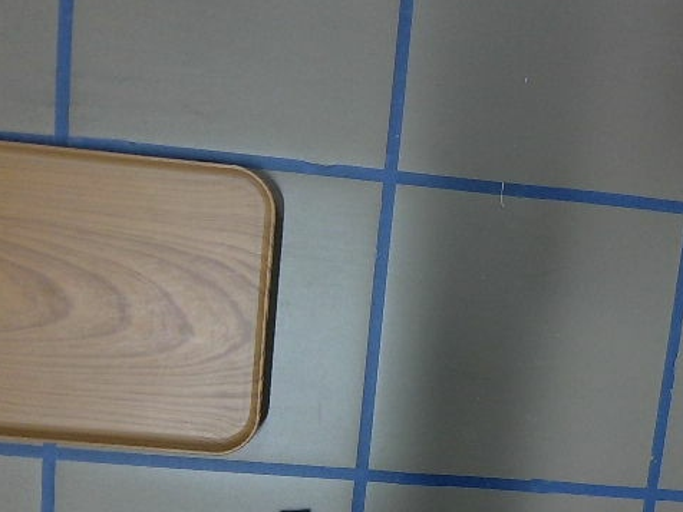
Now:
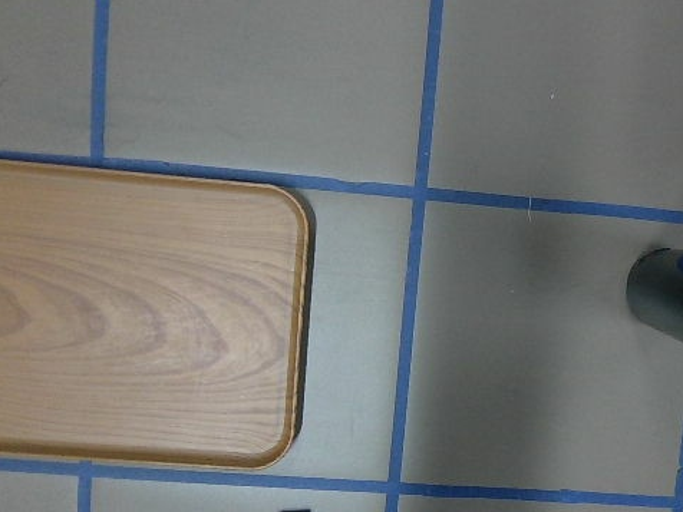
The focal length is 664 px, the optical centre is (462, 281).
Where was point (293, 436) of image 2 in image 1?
[259, 421]
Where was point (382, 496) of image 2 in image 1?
[350, 484]
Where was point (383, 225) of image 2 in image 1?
[353, 209]
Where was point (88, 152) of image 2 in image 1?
[53, 131]
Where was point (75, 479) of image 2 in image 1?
[39, 462]
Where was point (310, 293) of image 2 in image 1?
[277, 276]
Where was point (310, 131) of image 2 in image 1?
[279, 112]
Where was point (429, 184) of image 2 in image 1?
[400, 167]
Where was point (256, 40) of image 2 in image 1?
[224, 19]
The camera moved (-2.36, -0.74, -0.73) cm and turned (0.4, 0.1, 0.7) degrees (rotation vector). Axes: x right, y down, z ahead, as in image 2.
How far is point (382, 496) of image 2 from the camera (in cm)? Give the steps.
Match in image 1: (350, 484)
Lens distortion: small
Corrected for the turn = (350, 484) rotated by (-0.4, -0.1, -0.7) degrees = (351, 491)
Parallax in x = 351 - 382 = -31 px
Pixels from centre = 351 - 462 = -111 px
Depth = (focal length * move right - pixels from centre * move ahead) / parallax = (664 * (-2.36) - (-111) * (-0.73)) / (-31) = (-1567.04 - 81.03) / (-31) = -1648.07 / (-31) = 53.2 cm
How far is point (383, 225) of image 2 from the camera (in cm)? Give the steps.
Match in image 1: (353, 209)
Lens distortion: small
Corrected for the turn = (353, 209) rotated by (-0.4, -0.1, -0.7) degrees = (351, 215)
Parallax in x = 351 - 383 = -32 px
Pixels from centre = 351 - 462 = -111 px
Depth = (focal length * move right - pixels from centre * move ahead) / parallax = (664 * (-2.36) - (-111) * (-0.73)) / (-32) = (-1567.04 - 81.03) / (-32) = -1648.07 / (-32) = 51.5 cm
